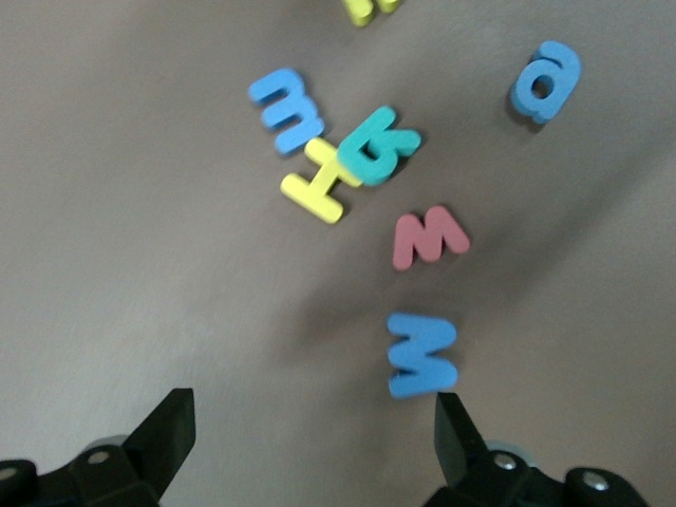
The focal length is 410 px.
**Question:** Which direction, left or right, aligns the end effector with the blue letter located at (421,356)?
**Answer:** Right

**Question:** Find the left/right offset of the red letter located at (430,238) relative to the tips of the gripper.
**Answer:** 5.1 centimeters to the right

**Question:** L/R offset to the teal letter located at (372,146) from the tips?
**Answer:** 2.4 centimeters to the right

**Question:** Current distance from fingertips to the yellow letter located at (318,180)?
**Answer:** Approx. 10.1 centimeters

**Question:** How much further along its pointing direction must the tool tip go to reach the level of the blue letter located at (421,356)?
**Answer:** Approx. 2.7 centimeters

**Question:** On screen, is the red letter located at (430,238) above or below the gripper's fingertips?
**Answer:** Above

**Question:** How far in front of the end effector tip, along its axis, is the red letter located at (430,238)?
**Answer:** Approx. 3.0 centimeters

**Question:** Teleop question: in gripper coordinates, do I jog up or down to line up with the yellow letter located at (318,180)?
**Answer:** Up

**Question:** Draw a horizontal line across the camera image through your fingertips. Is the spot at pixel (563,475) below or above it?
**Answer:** Below

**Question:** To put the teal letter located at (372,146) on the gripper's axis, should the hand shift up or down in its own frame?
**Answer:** Up

